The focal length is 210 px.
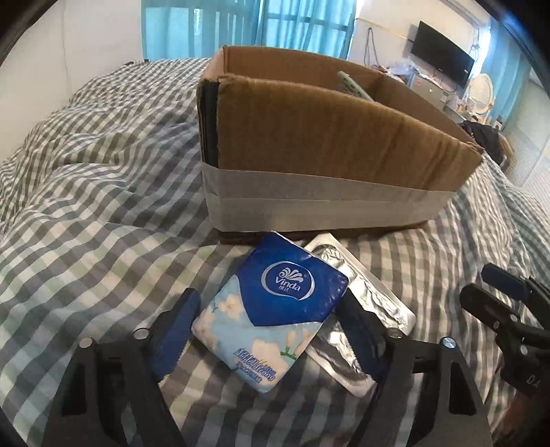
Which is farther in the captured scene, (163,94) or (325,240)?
(163,94)

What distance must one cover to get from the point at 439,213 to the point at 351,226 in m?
0.15

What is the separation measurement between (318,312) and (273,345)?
25 mm

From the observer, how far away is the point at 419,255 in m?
0.14

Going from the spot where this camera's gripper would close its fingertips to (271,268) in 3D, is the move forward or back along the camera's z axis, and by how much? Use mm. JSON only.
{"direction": "back", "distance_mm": 29}

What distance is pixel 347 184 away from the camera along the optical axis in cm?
10.0

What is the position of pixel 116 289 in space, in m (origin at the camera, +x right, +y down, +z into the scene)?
(-0.083, 0.030, 0.094)

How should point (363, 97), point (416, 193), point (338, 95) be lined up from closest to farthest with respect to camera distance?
point (338, 95), point (416, 193), point (363, 97)

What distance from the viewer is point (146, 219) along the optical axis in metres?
0.14

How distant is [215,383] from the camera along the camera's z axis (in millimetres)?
88

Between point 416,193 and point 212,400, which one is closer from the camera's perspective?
point 212,400

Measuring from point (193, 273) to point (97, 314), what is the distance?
6.3 centimetres

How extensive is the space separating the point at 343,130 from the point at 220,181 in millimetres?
58

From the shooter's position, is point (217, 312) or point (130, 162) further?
point (130, 162)

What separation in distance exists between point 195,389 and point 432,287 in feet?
0.60

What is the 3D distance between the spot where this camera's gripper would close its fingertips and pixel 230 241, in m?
0.04

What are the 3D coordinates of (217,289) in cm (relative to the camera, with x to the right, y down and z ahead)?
(-2.8, 3.1, 11.7)

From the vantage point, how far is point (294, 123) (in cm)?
7.1

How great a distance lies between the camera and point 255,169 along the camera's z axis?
8.8 centimetres

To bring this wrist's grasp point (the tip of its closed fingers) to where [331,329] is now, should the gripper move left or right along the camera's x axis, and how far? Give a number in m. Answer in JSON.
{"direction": "right", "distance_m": 0.035}

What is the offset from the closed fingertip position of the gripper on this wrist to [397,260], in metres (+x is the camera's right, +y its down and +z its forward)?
(0.099, -0.016, 0.007)

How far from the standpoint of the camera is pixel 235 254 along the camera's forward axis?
0.434ft

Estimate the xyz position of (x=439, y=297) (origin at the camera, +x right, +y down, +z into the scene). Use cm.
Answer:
(14.4, 5.2, 12.7)

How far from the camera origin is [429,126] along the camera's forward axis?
2.87 inches

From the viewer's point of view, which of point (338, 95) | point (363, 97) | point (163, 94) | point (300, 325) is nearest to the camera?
point (338, 95)

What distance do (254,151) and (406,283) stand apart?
0.13 meters

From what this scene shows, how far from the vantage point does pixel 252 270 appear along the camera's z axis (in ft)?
0.34
